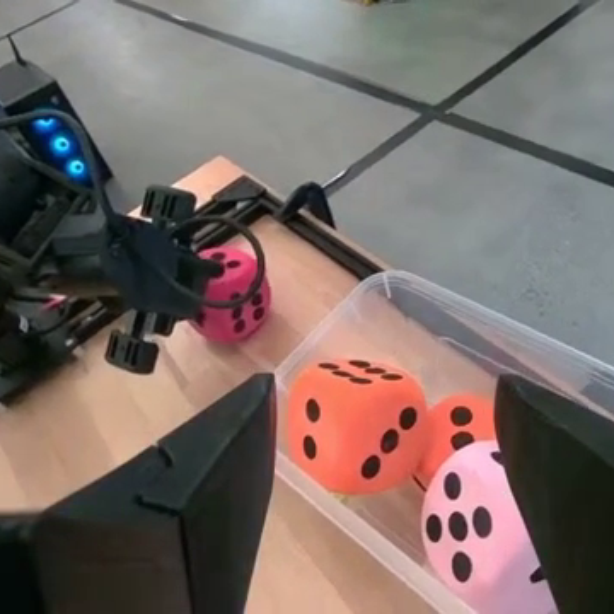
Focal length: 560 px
offset from gripper axis to the pale pink die at column 476, row 543: right: 0.07 m, down: 0.19 m
forward gap from the fingertips along the gripper's axis to the orange dice at column 355, row 403: 0.23 m
approach-axis distance from the jaw tips to the pale pink die at column 476, row 543: 0.15 m
pre-approach TCP alignment for the orange dice at column 355, row 403: left: 0.00 m, down: 0.14 m
